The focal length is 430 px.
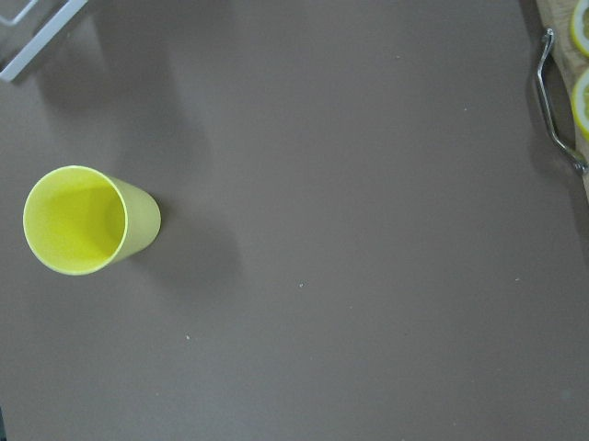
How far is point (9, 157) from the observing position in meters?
0.379

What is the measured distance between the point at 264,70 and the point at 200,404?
28.7 cm

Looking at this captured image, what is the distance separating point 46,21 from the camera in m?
0.376

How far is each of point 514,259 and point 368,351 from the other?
13.7 cm

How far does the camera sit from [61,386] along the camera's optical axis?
1.222ft

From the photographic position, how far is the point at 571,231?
0.334 metres

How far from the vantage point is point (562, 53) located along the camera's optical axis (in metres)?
0.322

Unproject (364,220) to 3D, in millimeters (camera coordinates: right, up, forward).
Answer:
(57, 2, 349)

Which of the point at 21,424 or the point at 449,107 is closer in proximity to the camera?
the point at 449,107

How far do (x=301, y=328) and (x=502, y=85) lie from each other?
25.3 cm

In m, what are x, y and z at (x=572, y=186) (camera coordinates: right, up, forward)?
(0.217, 0.029, 0.334)

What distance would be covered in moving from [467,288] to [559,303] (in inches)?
2.77

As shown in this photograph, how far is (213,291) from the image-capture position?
36.0 cm

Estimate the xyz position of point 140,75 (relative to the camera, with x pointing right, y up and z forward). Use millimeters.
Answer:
(-133, 127, 368)

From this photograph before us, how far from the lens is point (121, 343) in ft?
1.207

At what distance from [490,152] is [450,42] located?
0.308 ft

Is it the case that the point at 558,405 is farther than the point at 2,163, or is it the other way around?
the point at 2,163

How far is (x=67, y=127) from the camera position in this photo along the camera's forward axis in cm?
37.4

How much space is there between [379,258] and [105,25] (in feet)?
1.015

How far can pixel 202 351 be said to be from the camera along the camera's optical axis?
14.22 inches

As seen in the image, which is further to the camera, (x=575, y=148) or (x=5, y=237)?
(x=5, y=237)
